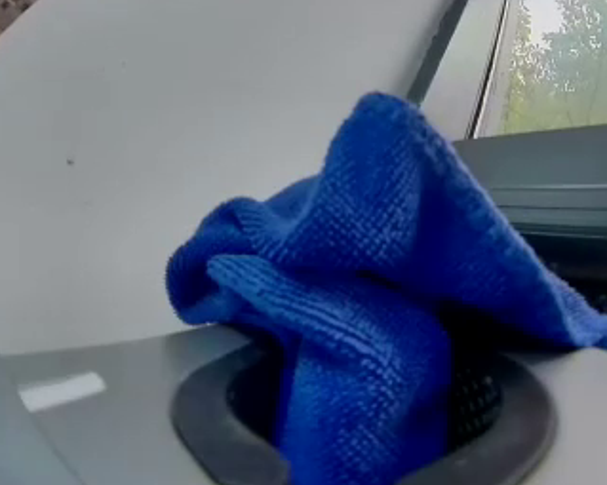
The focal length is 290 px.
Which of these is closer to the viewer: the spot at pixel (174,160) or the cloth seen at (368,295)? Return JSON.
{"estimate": "cloth seen at (368,295)"}
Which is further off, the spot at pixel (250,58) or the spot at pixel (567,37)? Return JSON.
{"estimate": "spot at pixel (567,37)"}
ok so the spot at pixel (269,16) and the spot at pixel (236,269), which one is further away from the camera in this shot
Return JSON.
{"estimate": "spot at pixel (269,16)"}
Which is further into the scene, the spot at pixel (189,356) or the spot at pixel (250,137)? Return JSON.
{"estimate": "spot at pixel (250,137)"}
